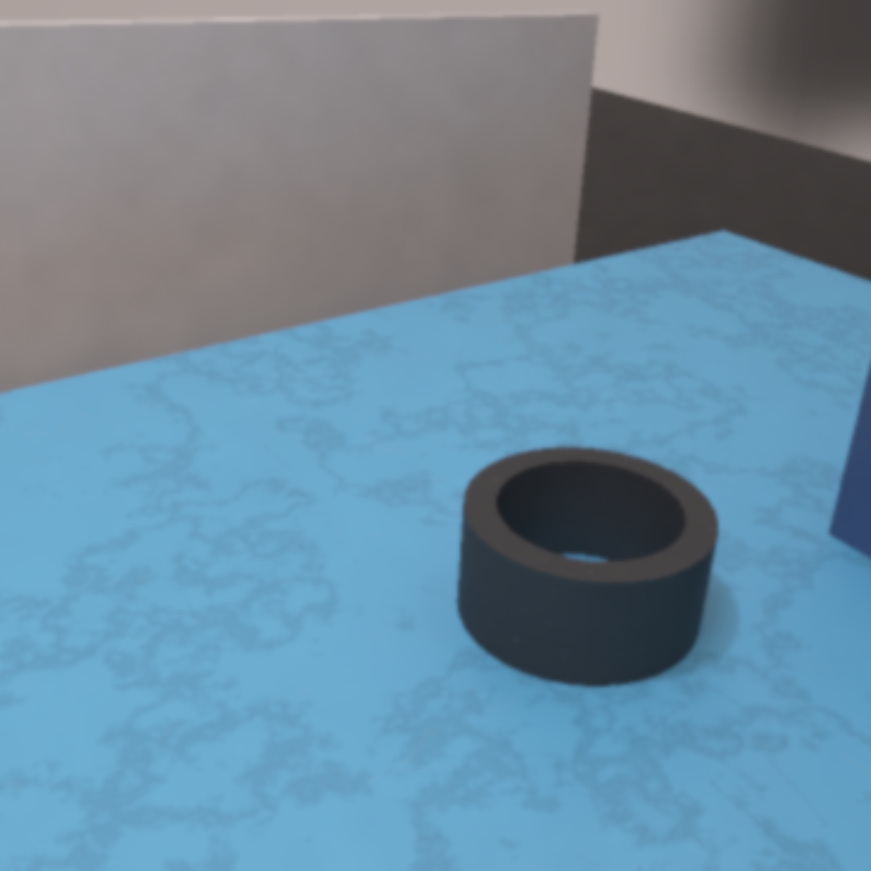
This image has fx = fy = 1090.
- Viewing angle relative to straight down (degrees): 62°
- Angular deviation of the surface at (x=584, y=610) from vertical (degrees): 0°
